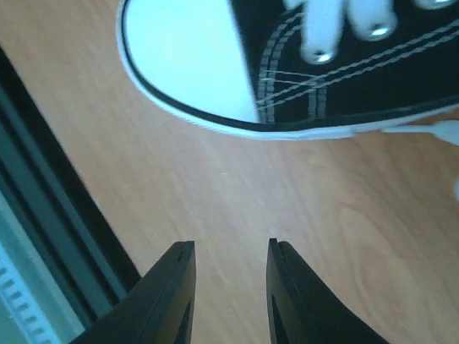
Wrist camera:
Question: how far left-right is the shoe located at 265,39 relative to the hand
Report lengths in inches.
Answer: 0.4 in to the right

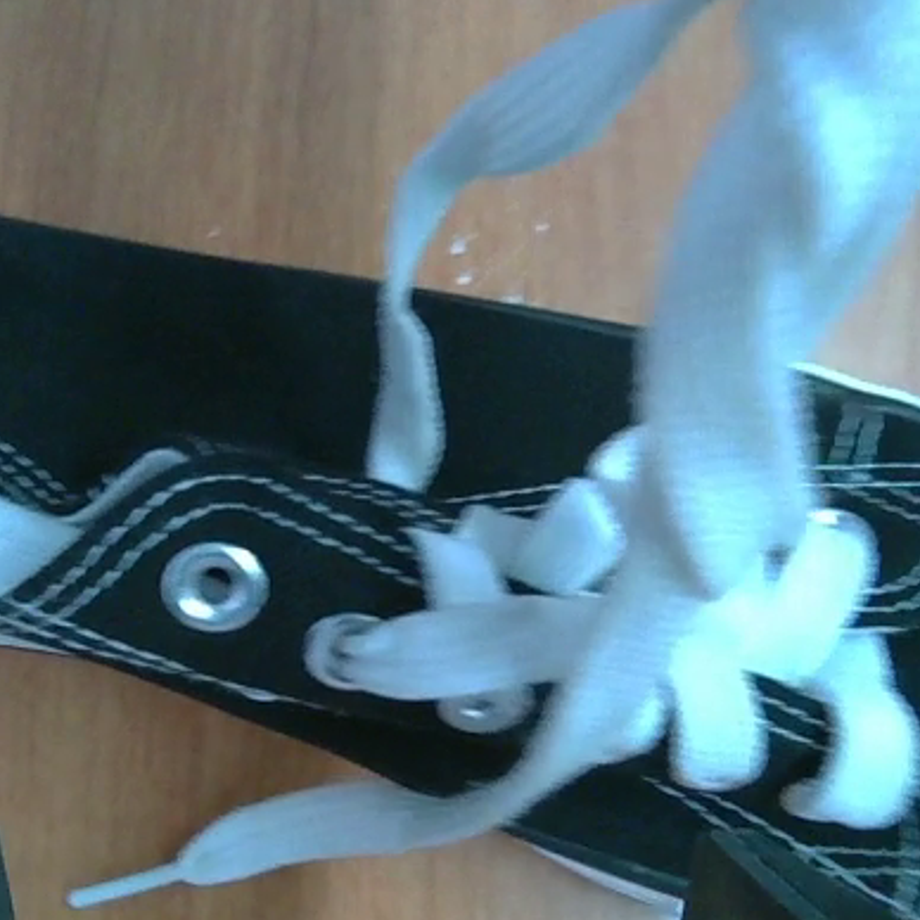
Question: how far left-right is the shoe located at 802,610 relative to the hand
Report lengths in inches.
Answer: 2.2 in to the right

